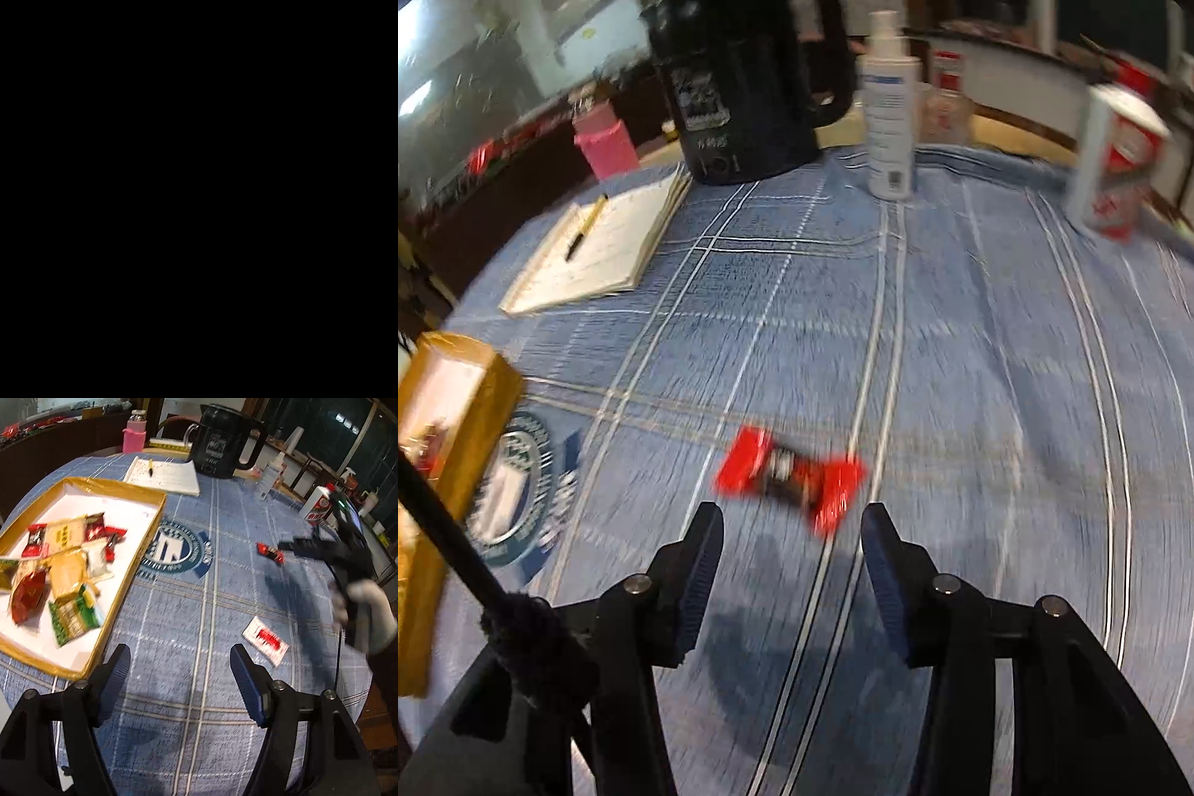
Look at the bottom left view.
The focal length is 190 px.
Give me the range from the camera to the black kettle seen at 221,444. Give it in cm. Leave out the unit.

39.0

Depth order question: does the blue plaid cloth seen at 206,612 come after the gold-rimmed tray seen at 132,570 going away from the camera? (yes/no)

yes

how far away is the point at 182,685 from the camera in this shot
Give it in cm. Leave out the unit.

19.0

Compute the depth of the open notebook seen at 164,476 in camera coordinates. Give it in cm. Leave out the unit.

39.8

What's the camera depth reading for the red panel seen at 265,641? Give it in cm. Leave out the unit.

24.3

